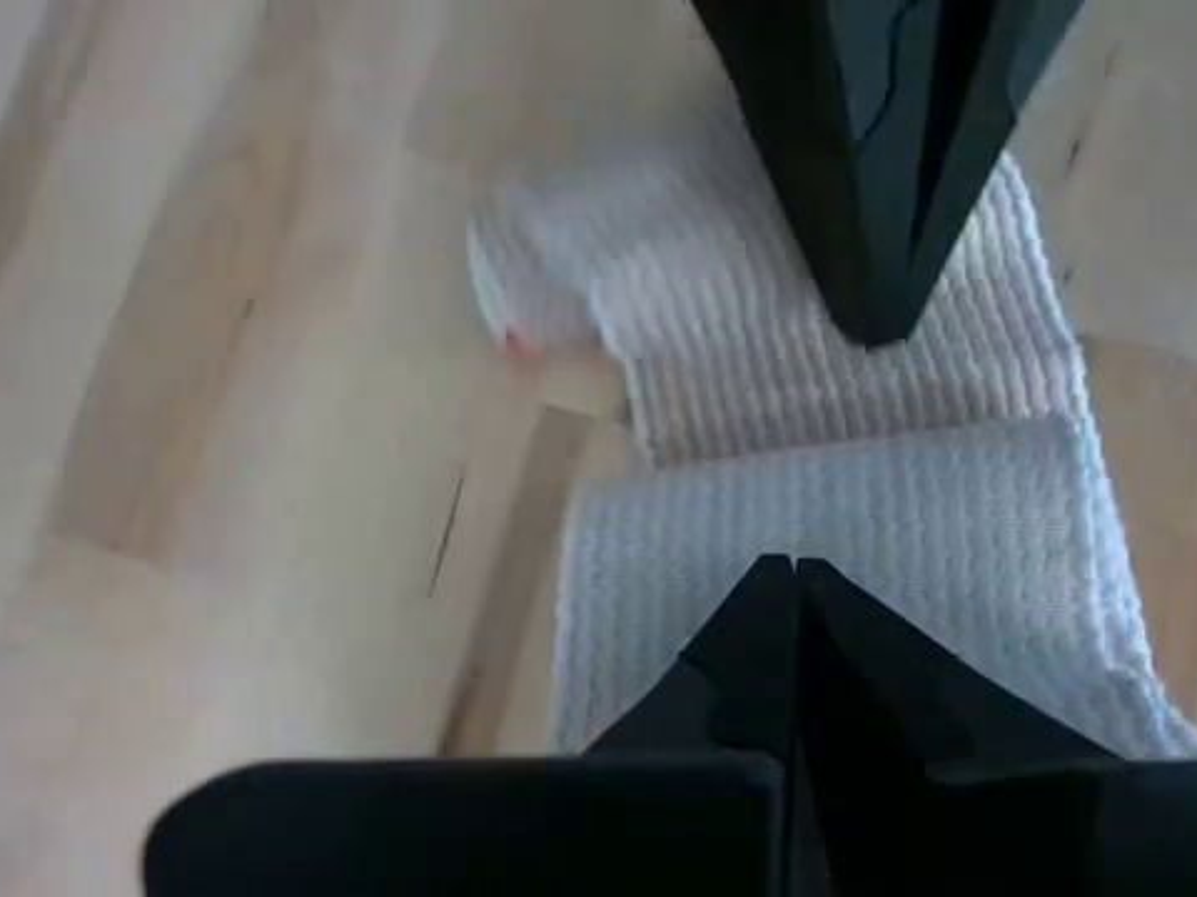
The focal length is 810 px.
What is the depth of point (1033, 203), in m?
0.14
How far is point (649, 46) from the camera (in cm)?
15.3
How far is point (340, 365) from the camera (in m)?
0.15
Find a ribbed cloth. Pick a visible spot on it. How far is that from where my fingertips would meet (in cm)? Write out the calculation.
Where the fingertips would meet: pixel (799, 588), depth ~ 10.9 cm
Ribbed cloth: pixel (941, 489), depth ~ 11.3 cm
Ahead = object depth - fingertip depth = 11.3 - 10.9 = 0.4 cm
Right of the fingertips ~ 2.0 cm
Down from the fingertips ~ -1.3 cm
Straight-line distance = sqrt(ahead**2 + right**2 + down**2) = sqrt(0.4**2 + 2.0**2 + (-1.3)**2) = 2.4 cm
